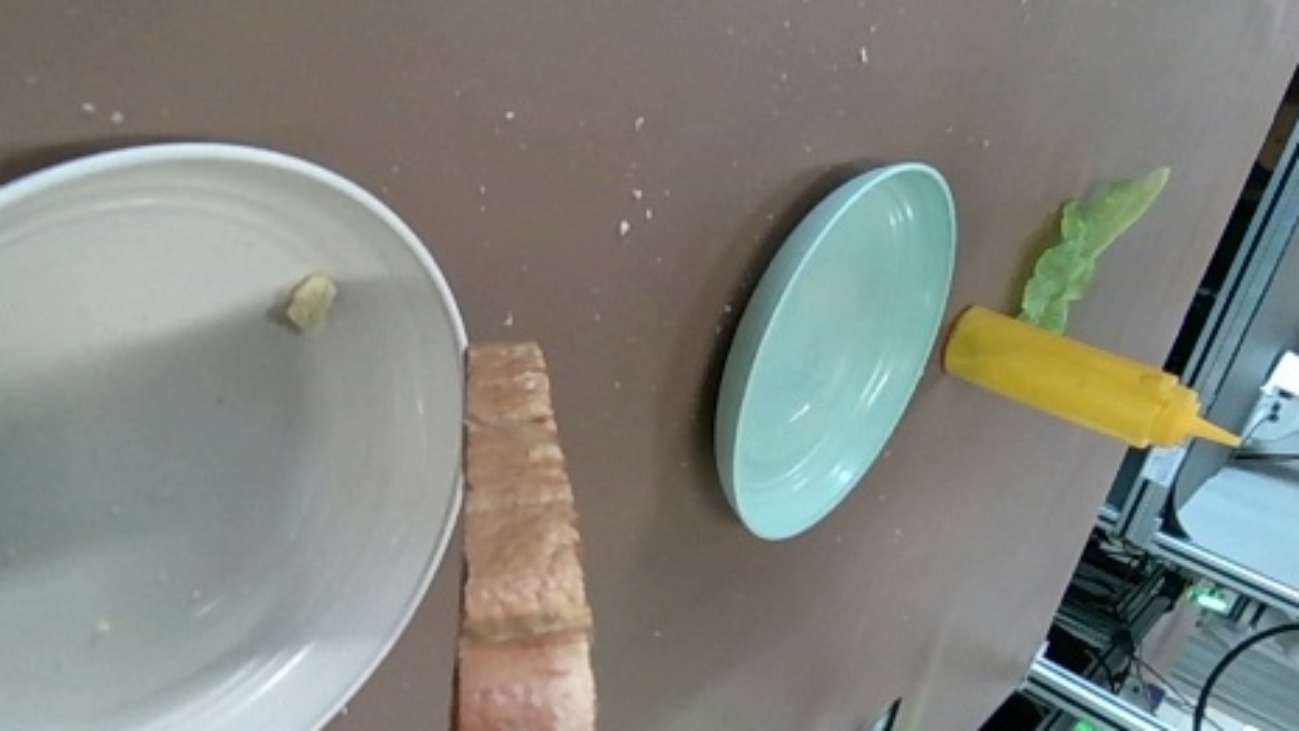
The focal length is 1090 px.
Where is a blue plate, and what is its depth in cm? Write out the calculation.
Pixel: (838, 329)
Endpoints: (745, 519), (923, 164)
Apparent span = √((923 − 745)² + (519 − 164)²) = 397 px
Real span ≈ 19.3 cm
Distance from the camera = focal length × real span / apparent span = 1090 × 19.3 / 397 = 53.0 cm
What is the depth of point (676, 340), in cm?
46.6
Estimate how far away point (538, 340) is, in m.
0.396
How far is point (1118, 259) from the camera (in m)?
0.972
